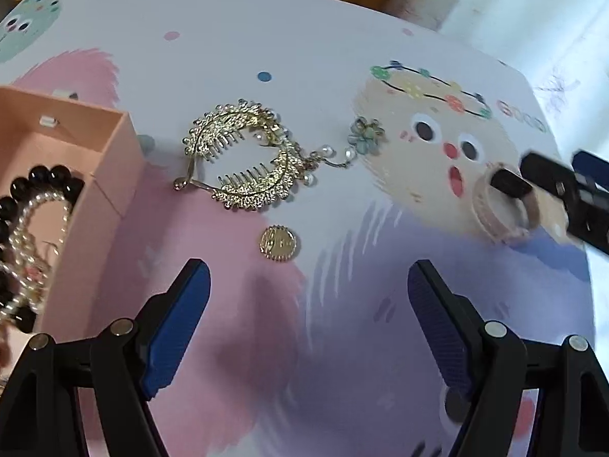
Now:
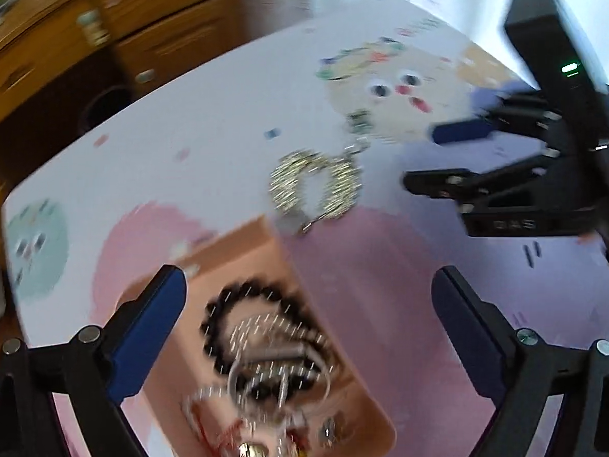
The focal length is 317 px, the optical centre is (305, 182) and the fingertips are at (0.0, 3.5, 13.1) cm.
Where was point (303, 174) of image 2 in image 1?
[245, 133]
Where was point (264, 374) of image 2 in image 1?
[18, 273]
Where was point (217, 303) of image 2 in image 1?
[43, 172]
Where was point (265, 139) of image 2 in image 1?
[255, 78]
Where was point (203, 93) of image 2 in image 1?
[249, 4]
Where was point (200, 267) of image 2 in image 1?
[56, 124]
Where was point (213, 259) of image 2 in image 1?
[71, 127]
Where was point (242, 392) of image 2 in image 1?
out of view
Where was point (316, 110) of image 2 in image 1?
[335, 93]
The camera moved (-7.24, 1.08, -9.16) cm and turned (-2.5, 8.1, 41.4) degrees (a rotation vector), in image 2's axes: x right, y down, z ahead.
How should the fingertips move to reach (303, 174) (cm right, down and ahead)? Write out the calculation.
In image 1: (245, 133)
Lens distortion: small
Without the rotation = (245, 133) rotated by (2.5, -8.1, -41.4) degrees = (177, 188)
Shift in x = 177 − 303 = -126 px
Pixels from centre = 177 − 305 = -128 px
Depth = (focal length × move right − pixels from centre × move ahead) / shift = (317 × (-7.24) − (-128) × (-9.16)) / (-126) = (-2295.08 − 1172.48) / (-126) = -3467.56 / (-126) = 27.5 cm
Right of the camera = (x − centre x) × depth / focal length = (303 − 305) × 27.5 / 317 = -0.2 cm
Down from the camera = (y − centre y) × depth / focal length = (174 − 182) × 27.5 / 317 = -0.7 cm
Offset = (right, down, depth) − fingertips = (-0.2, -0.7, 27.5) − (0.0, 3.5, 13.1) = (-0.2, -4.2, 14.4) cm
If I closed now, would that point be between the fingertips? no
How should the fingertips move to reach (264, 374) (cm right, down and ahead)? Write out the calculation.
In image 1: (18, 273)
Lens distortion: too large to triangulate
Depth ≈ 18.8 cm
Right of the camera ≈ -2.8 cm
Down from the camera ≈ 13.2 cm
Offset = (right, down, depth) − fingertips = (-2.8, 13.2, 18.8) − (0.0, 3.5, 13.1) = (-2.8, 9.7, 5.7) cm
If I closed now, would that point be between the fingertips? no
